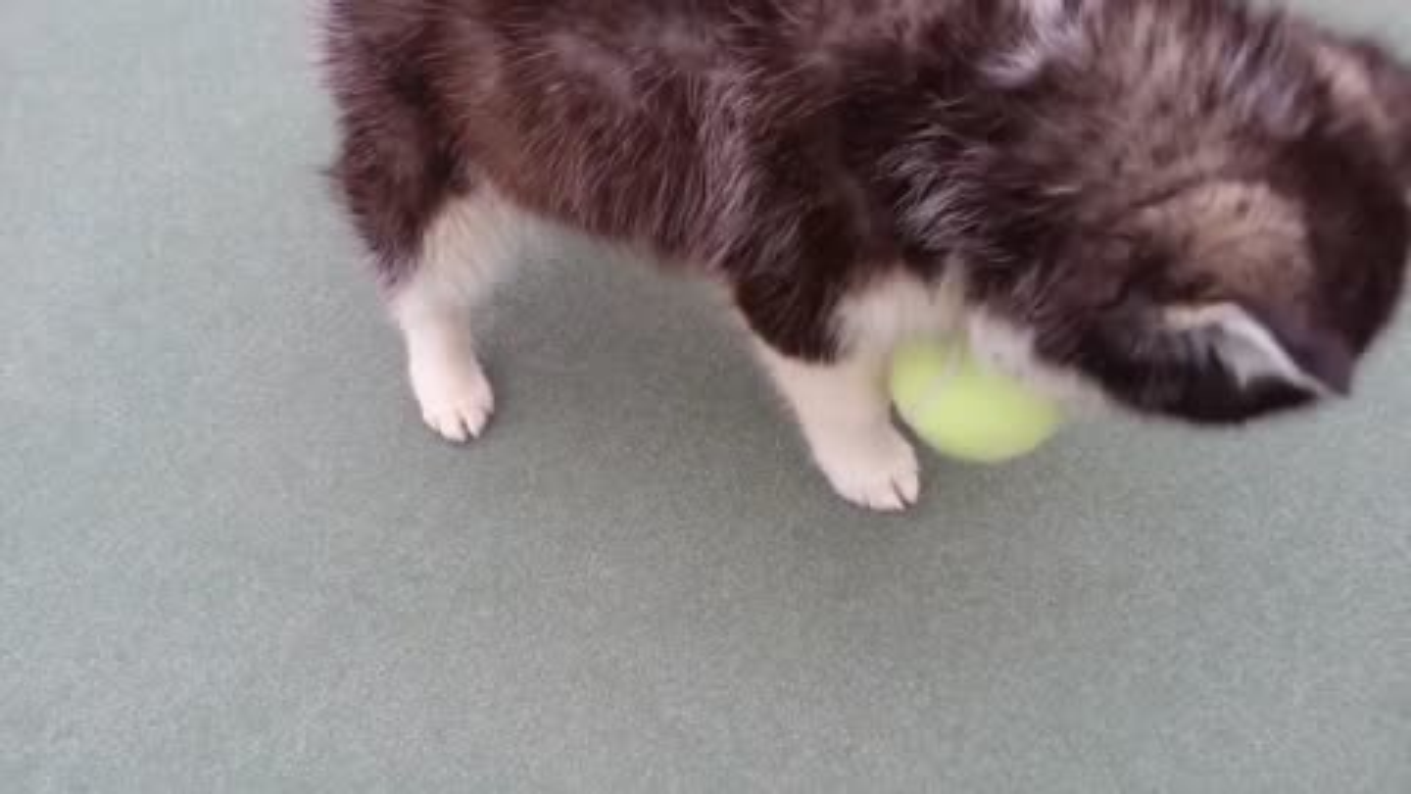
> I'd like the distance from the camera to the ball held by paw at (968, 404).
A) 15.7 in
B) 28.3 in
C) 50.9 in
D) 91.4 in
B
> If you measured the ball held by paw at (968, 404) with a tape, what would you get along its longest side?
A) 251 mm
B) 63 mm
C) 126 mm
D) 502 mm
B
